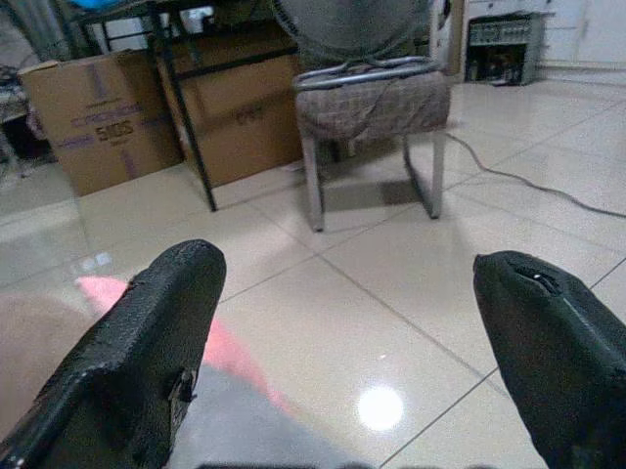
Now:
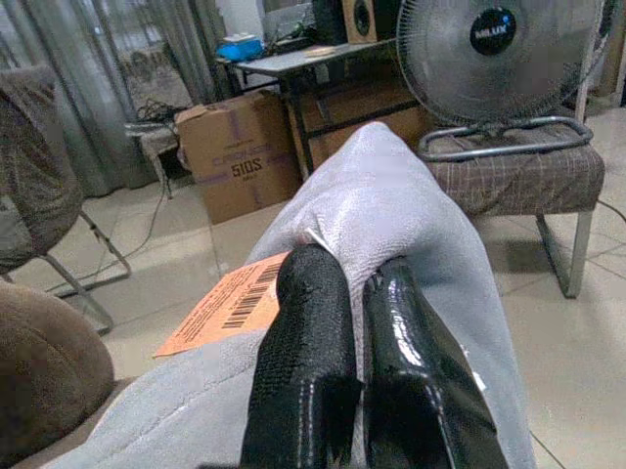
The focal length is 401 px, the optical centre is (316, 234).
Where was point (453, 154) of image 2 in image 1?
[324, 82]
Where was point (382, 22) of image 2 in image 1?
out of view
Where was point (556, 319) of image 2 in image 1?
[424, 235]
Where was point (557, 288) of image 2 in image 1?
[423, 213]
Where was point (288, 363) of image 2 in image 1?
on the gripper
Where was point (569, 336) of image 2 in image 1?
[435, 246]
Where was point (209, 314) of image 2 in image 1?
out of view
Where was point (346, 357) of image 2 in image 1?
on the gripper
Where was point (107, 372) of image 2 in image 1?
out of view
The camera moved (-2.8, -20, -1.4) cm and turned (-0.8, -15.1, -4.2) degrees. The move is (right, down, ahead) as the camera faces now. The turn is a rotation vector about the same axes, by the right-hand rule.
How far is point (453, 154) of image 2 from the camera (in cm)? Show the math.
In image 1: (324, 82)
Lens distortion: small
Corrected for the turn = (324, 82) rotated by (0.8, 15.1, 4.2) degrees = (445, 74)
Shift in y = 74 - 154 = -80 px
Pixels from centre = 74 - 234 = -160 px
Depth = (focal length * move down - pixels from centre * move ahead) / shift = (401 * (-20) - (-160) * (-1.4)) / (-80) = (-8020 - 224) / (-80) = -8244 / (-80) = 103.0 cm
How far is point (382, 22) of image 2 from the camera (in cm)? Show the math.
In image 1: out of view, so can't triangulate
Estimated depth: about 121.9 cm
